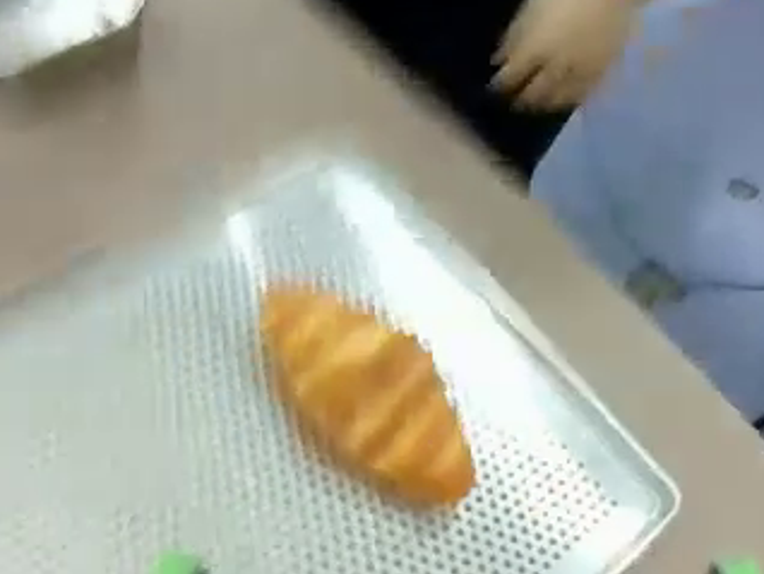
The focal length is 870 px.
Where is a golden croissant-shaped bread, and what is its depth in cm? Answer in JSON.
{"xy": [363, 385], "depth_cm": 41.2}
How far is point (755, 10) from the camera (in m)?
2.484
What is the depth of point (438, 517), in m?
0.437
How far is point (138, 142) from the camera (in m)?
0.515
